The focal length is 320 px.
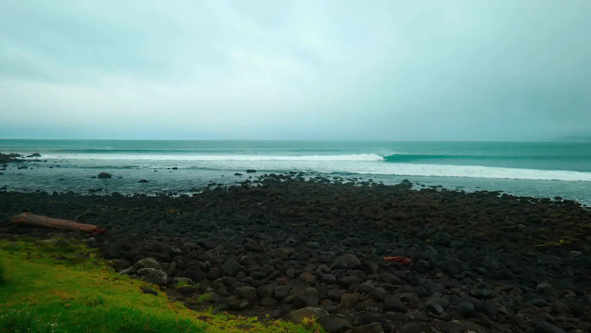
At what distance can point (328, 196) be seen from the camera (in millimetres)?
15219

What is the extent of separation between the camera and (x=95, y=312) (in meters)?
3.15

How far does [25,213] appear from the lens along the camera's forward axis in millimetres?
8180

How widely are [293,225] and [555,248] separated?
7205 millimetres

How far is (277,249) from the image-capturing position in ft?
23.5

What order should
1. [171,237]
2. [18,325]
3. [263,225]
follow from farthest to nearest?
[263,225] → [171,237] → [18,325]

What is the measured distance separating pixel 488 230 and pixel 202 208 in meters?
10.2

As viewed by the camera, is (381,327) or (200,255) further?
(200,255)

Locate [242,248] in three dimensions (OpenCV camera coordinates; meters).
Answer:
(-1.20, 1.84, 7.18)

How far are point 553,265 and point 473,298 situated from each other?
3.67m

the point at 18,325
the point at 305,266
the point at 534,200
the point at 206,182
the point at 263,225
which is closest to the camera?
the point at 18,325

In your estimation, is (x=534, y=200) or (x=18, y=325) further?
(x=534, y=200)

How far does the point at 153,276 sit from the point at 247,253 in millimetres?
2279

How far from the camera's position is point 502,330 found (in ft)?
13.6

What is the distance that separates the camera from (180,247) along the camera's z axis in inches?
263

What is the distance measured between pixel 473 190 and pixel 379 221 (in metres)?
11.0

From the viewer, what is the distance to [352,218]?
448 inches

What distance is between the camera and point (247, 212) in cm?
1214

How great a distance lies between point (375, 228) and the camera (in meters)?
10.3

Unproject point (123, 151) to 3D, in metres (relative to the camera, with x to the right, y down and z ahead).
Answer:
(-31.10, -2.62, 57.47)

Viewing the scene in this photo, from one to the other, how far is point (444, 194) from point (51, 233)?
15.6m

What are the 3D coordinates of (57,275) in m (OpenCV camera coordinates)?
(-3.34, 1.53, 4.48)

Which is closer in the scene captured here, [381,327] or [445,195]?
[381,327]
